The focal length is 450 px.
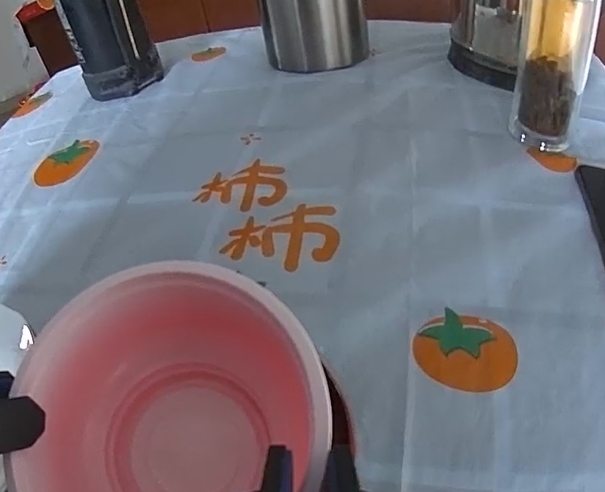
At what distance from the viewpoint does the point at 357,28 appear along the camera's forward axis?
20.30 inches

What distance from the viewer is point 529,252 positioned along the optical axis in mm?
296

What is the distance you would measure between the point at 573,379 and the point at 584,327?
41 mm

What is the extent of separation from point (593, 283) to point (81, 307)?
0.31 metres

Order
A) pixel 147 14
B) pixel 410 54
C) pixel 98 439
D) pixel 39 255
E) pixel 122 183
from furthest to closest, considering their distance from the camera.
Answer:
1. pixel 147 14
2. pixel 410 54
3. pixel 122 183
4. pixel 39 255
5. pixel 98 439

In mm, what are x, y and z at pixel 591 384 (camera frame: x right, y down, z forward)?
(175, 74, 221)

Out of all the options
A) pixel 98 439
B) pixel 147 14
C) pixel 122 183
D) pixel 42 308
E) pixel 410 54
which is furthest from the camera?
pixel 147 14

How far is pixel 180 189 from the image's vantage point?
39.8cm

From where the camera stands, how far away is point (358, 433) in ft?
0.73

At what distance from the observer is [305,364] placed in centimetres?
13.5

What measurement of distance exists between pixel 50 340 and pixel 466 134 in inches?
15.24

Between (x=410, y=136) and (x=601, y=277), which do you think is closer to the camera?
(x=601, y=277)

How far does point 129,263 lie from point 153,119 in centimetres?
24.7

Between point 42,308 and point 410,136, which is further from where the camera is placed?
point 410,136

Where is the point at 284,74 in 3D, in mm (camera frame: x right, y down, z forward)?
(-22, -220, 543)

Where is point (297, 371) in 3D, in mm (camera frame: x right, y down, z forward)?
(-2, 40, 140)

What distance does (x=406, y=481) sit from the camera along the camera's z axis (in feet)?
0.66

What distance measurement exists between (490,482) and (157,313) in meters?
0.18

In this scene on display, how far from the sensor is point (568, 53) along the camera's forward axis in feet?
1.03

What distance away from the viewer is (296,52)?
1.723ft

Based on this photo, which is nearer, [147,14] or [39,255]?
[39,255]

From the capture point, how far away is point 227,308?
16.3cm

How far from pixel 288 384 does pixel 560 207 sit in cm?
29.1
